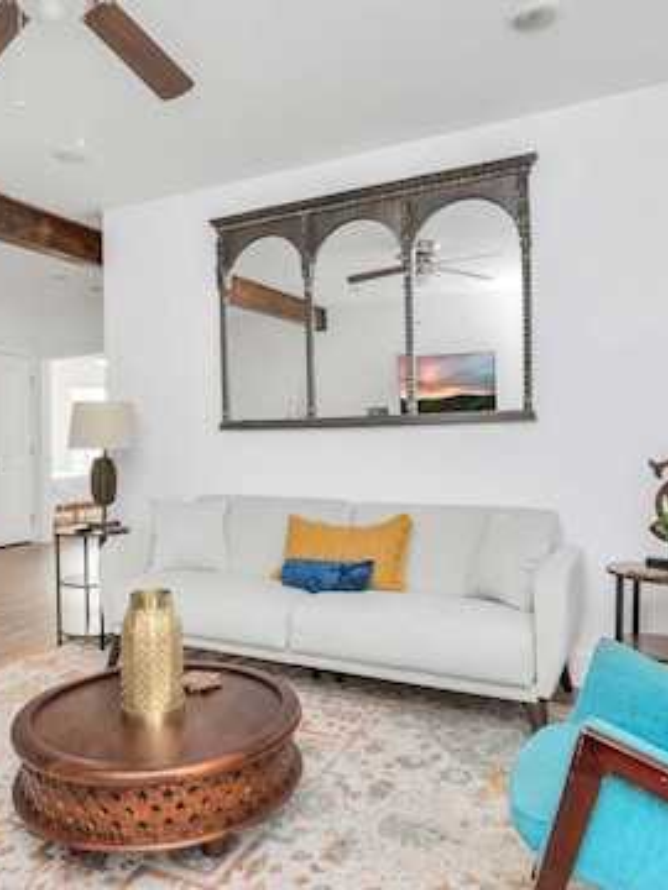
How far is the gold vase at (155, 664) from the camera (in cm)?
205.1
